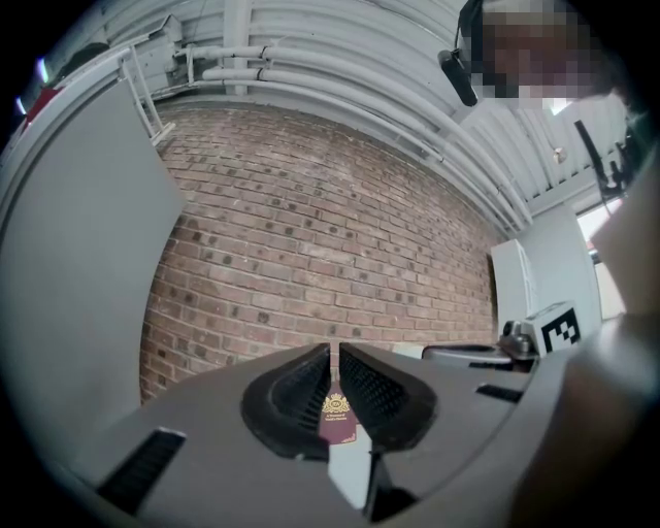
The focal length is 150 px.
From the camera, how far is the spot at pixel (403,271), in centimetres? 74.5 cm
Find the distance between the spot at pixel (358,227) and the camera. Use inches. 28.8 in
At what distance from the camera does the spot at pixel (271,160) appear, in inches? 27.5 in
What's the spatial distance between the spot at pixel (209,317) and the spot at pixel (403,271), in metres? 0.858 m
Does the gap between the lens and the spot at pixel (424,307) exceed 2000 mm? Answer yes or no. No
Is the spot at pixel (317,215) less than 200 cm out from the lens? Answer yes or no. Yes
